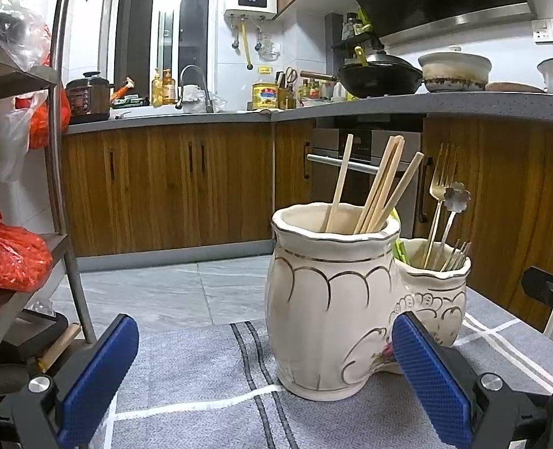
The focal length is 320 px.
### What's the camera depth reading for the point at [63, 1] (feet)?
1.8 feet

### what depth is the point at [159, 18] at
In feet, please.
6.0 feet

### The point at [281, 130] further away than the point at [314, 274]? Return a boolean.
true

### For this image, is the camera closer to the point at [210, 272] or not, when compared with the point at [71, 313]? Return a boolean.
false

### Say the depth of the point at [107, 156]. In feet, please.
4.5 feet

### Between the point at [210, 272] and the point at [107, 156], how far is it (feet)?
2.6 feet

